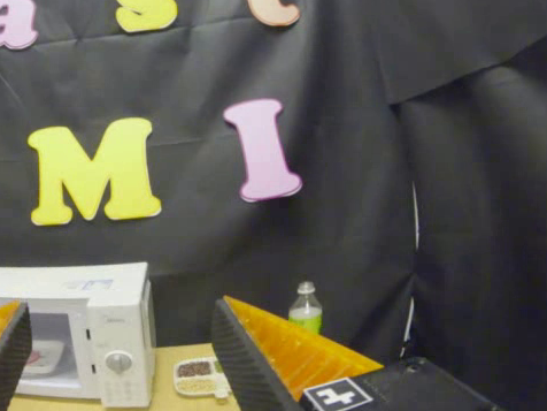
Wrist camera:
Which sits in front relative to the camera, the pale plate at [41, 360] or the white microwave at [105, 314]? the white microwave
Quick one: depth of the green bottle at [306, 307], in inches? 25.4 in
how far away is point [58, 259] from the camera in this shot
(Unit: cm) 79.0 cm
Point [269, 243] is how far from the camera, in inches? 37.8 in
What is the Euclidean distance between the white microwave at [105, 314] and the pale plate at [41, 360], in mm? 276 mm
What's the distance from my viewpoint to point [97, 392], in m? 0.516 m
